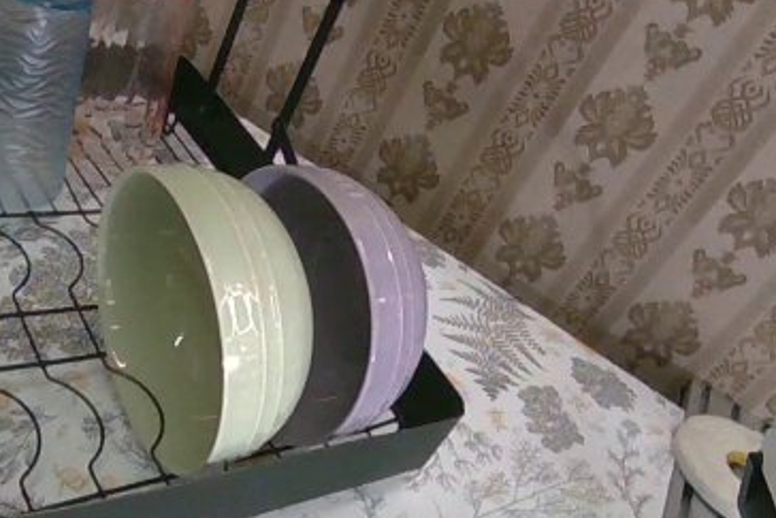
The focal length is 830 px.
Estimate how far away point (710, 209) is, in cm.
69.6
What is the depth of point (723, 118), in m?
0.664
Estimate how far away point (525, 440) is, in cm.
60.2
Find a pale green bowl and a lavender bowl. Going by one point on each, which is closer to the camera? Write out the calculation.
Pale green bowl: pixel (163, 261), depth ~ 45.4 cm
Lavender bowl: pixel (365, 276), depth ~ 39.4 cm
Compare the depths: 39.4 < 45.4
Closer to the camera: lavender bowl
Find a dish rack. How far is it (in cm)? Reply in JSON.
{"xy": [1, 350], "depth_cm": 47.7}
